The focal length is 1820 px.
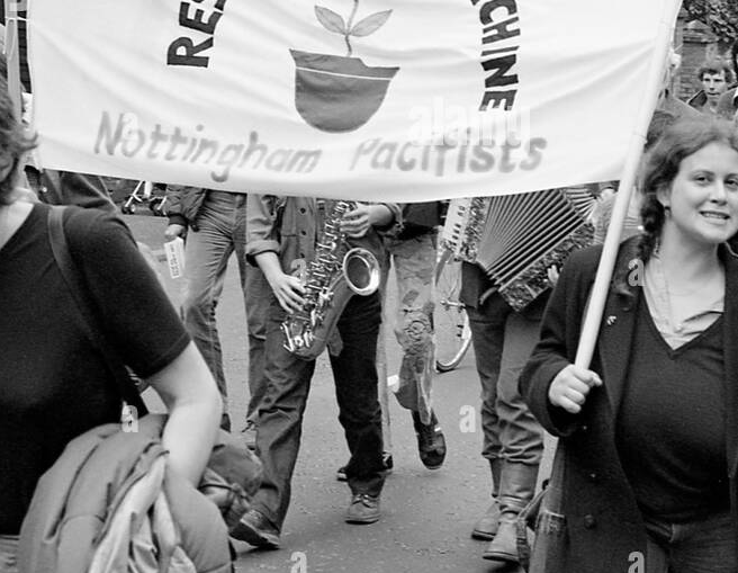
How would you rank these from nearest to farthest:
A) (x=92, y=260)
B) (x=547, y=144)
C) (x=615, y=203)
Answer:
(x=92, y=260) → (x=615, y=203) → (x=547, y=144)

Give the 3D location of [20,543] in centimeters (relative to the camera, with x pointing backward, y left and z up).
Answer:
(-318, 60, -44)

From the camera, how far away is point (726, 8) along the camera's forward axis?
83.9ft

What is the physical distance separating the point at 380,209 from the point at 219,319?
5120mm

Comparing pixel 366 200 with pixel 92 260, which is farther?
pixel 366 200

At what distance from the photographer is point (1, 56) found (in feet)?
19.2

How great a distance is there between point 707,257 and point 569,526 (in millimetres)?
658

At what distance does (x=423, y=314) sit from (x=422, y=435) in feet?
2.53

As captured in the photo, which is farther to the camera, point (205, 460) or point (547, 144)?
point (547, 144)

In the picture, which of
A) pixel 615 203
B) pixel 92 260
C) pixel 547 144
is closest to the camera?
pixel 92 260

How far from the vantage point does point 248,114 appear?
5034 mm

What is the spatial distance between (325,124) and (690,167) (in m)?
1.38

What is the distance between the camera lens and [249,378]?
878cm

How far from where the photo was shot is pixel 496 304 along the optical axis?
6956 millimetres

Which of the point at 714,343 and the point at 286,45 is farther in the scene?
the point at 286,45

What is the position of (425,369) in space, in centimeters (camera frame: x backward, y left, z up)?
(-779, -24, -35)

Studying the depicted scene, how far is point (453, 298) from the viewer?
9.54m

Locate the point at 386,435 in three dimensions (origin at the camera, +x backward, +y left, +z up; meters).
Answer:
(-8.33, -0.08, -0.68)

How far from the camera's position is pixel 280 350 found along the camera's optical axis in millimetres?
6882

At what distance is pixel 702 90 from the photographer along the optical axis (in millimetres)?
9059

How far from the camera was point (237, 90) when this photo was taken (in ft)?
16.6

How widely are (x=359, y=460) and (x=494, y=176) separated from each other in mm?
2666

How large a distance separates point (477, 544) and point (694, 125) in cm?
328
